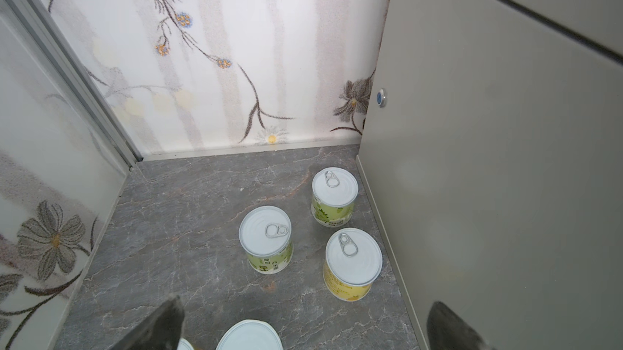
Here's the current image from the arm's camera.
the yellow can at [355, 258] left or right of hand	Right.
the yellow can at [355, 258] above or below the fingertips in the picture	Above.
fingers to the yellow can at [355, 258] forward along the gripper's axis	18.2 centimeters.
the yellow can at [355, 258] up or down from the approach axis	Down.
